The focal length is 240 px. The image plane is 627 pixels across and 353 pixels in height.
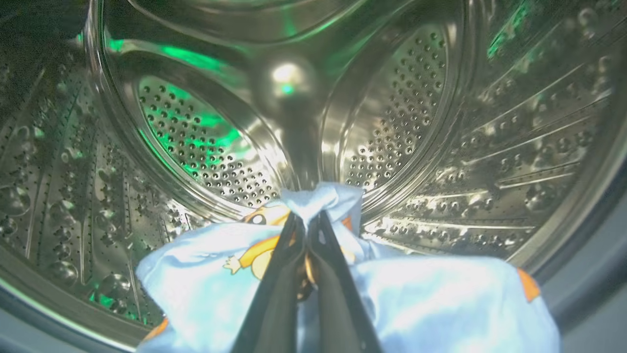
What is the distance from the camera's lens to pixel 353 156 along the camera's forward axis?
15.34 inches

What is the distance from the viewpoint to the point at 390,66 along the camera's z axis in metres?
0.322

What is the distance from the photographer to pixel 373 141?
377 mm

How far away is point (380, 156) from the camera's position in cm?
38.6
